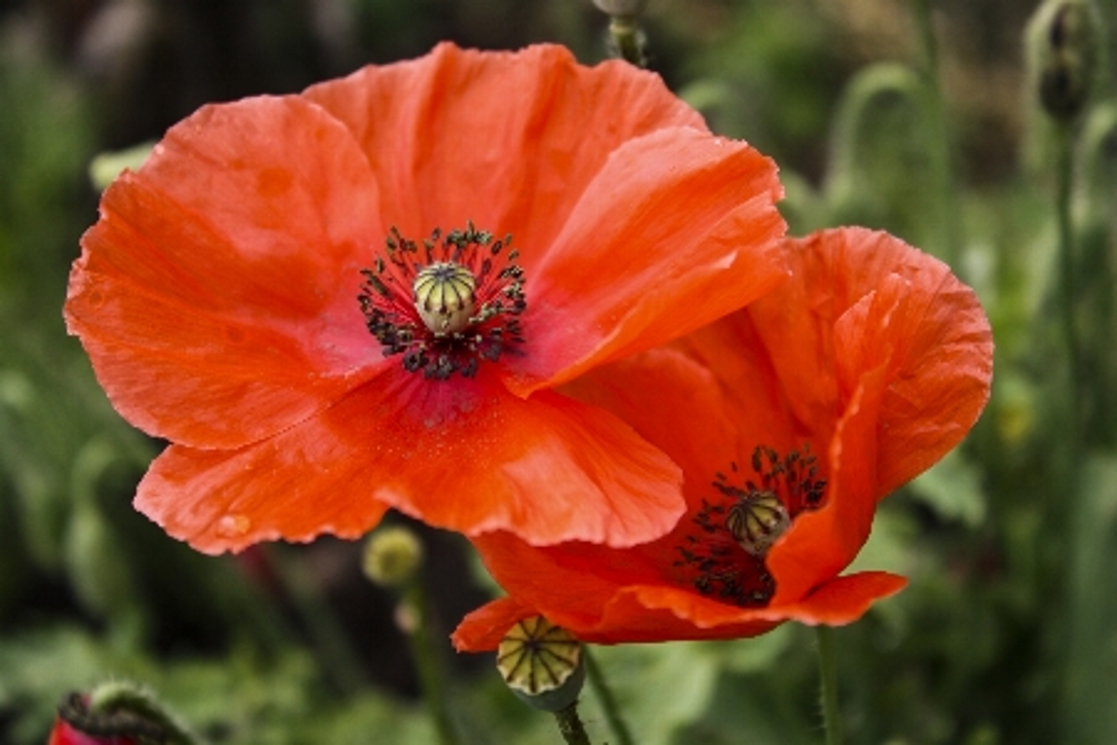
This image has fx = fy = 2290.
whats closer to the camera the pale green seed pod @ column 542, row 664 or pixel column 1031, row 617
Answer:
pale green seed pod @ column 542, row 664
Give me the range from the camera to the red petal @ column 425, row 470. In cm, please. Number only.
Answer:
24.7
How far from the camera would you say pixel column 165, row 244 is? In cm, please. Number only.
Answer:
26.3
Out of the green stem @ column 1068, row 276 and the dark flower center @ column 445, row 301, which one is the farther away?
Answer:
green stem
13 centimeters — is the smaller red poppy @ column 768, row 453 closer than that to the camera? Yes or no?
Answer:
no
